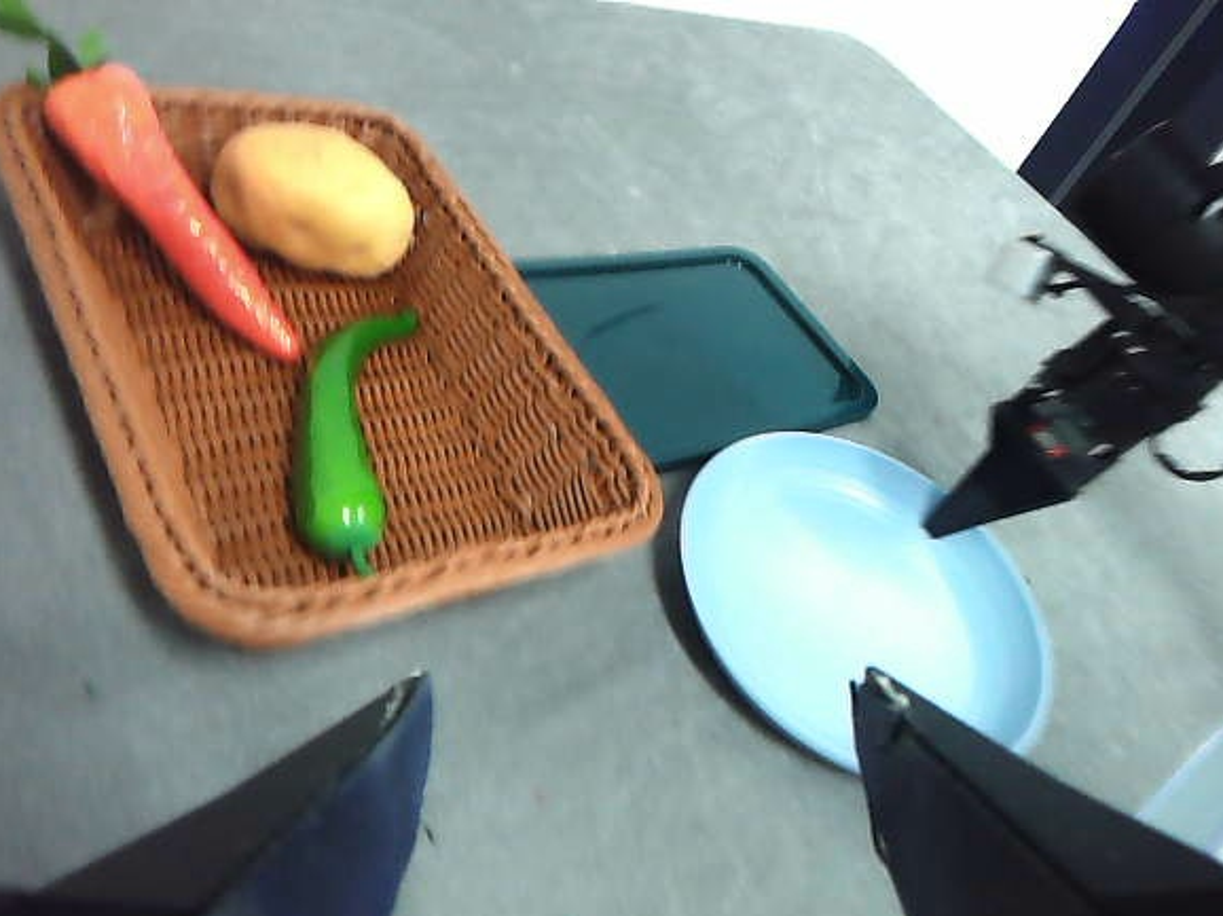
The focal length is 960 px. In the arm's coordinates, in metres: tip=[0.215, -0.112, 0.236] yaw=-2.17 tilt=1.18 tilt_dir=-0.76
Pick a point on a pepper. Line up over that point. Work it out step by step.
Pepper: at (337, 445)
Going straight down, the gripper lands: below the image
Error right in the image ≈ -0.065 m
Error up in the image ≈ 0.221 m
Image right, in the arm's axes = (cos(yaw), sin(yaw)) = (cos(-2.17), sin(-2.17)) = (-0.564, -0.826)
Image up, in the arm's axes = (-sin(yaw), cos(yaw)) = (0.826, -0.564)
Move = error right * image right + error up * image up = -0.065 * (-0.564, -0.826) + 0.221 * (0.826, -0.564) = (0.219, -0.071) m
Target = tip + move = (0.215, -0.112) + (0.219, -0.071) = (0.434, -0.183) m
Distance to move = sqrt(0.219^2 + (-0.071)^2) = 0.230 m
Lined up already (within 0.02 m)? 0.230 >= 0.02, so no
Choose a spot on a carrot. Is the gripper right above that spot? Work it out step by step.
Carrot: at (176, 178)
Going straight down, the gripper lands: below the image
Error right in the image ≈ -0.157 m
Error up in the image ≈ 0.320 m
Image right, in the arm's axes = (cos(yaw), sin(yaw)) = (cos(-2.17), sin(-2.17)) = (-0.564, -0.826)
Image up, in the arm's axes = (-sin(yaw), cos(yaw)) = (0.826, -0.564)
Move = error right * image right + error up * image up = -0.157 * (-0.564, -0.826) + 0.320 * (0.826, -0.564) = (0.353, -0.051) m
Target = tip + move = (0.215, -0.112) + (0.353, -0.051) = (0.568, -0.163) m
Distance to move = sqrt(0.353^2 + (-0.051)^2) = 0.357 m
Lined up (within 0.02 m)? 0.357 >= 0.02, so no
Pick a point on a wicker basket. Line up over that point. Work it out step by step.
Wicker basket: at (591, 453)
Going straight down, the gripper lands: below the image
Error right in the image ≈ 0.035 m
Error up in the image ≈ 0.248 m
Image right, in the arm's axes = (cos(yaw), sin(yaw)) = (cos(-2.17), sin(-2.17)) = (-0.564, -0.826)
Image up, in the arm's axes = (-sin(yaw), cos(yaw)) = (0.826, -0.564)
Move = error right * image right + error up * image up = 0.035 * (-0.564, -0.826) + 0.248 * (0.826, -0.564) = (0.185, -0.169) m
Target = tip + move = (0.215, -0.112) + (0.185, -0.169) = (0.400, -0.281) m
Distance to move = sqrt(0.185^2 + (-0.169)^2) = 0.251 m
Lined up already (within 0.02 m)? 0.251 >= 0.02, so no
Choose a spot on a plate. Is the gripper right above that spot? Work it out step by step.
Plate: at (843, 582)
Going straight down, the gripper lands: below the image
Error right in the image ≈ 0.194 m
Error up in the image ≈ 0.269 m
Image right, in the arm's axes = (cos(yaw), sin(yaw)) = (cos(-2.17), sin(-2.17)) = (-0.564, -0.826)
Image up, in the arm's axes = (-sin(yaw), cos(yaw)) = (0.826, -0.564)
Move = error right * image right + error up * image up = 0.194 * (-0.564, -0.826) + 0.269 * (0.826, -0.564) = (0.113, -0.312) m
Target = tip + move = (0.215, -0.112) + (0.113, -0.312) = (0.328, -0.424) m
Distance to move = sqrt(0.113^2 + (-0.312)^2) = 0.332 m
Lined up (within 0.02 m)? 0.332 >= 0.02, so no
